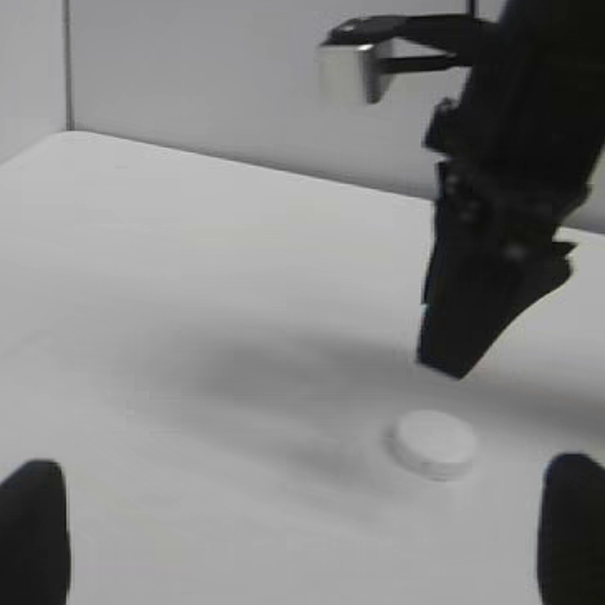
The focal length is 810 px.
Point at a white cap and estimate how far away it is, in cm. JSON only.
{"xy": [431, 443], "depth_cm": 39.5}
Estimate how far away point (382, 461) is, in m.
0.39
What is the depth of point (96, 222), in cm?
57.9
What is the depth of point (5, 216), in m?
0.57
